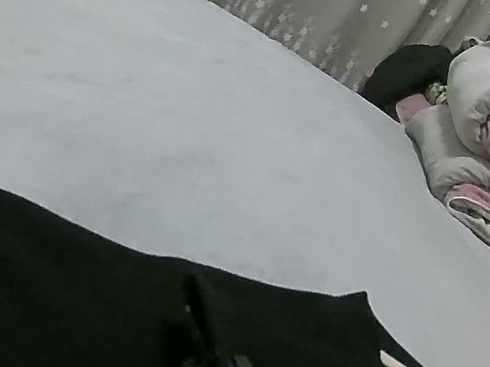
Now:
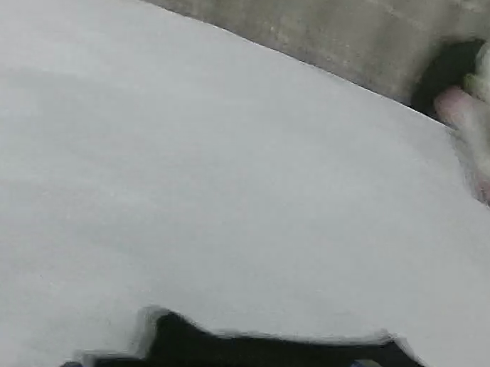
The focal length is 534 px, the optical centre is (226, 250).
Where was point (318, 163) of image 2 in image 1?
[278, 119]
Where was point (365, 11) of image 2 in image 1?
[336, 3]
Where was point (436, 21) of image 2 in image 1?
[404, 25]
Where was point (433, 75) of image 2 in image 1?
[394, 74]
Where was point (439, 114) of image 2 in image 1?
[394, 113]
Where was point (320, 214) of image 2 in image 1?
[278, 164]
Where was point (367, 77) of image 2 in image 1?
[324, 68]
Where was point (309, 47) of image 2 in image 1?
[271, 28]
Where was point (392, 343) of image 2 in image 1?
[359, 304]
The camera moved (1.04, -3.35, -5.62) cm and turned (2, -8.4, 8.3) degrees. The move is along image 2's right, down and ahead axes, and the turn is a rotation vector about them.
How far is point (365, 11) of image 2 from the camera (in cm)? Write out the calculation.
Same point in image 1: (336, 3)
Lens distortion: too large to triangulate
Estimated depth ≈ 210.3 cm
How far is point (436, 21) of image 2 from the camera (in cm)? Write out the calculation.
Same point in image 1: (404, 25)
Lens distortion: too large to triangulate
Estimated depth ≈ 206.5 cm
